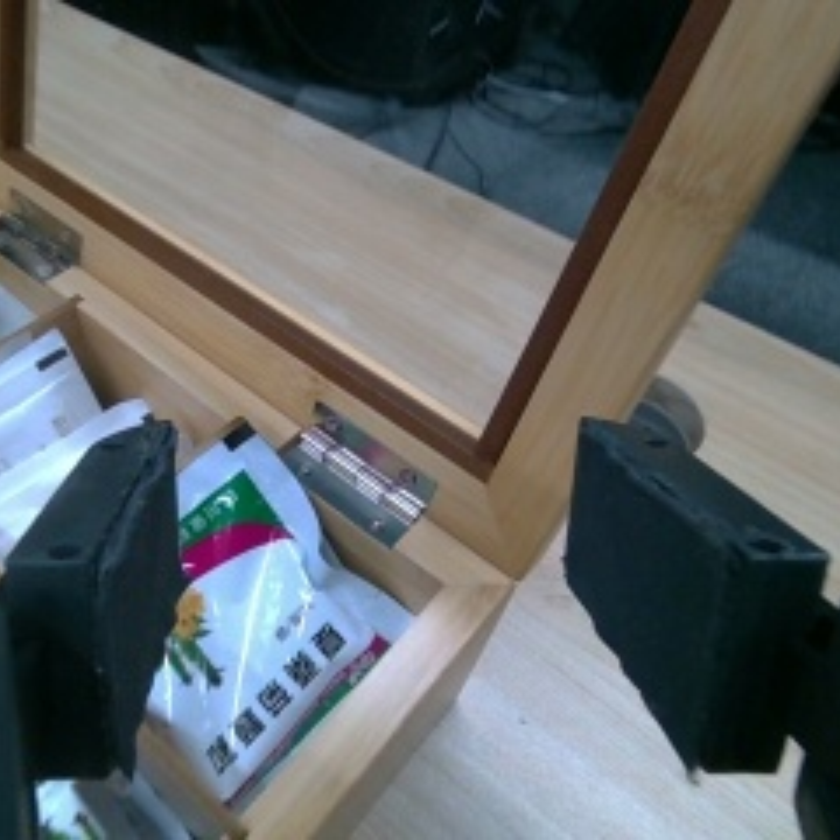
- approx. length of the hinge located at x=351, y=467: 3.7 cm.
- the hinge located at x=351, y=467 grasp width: 1.9 cm.
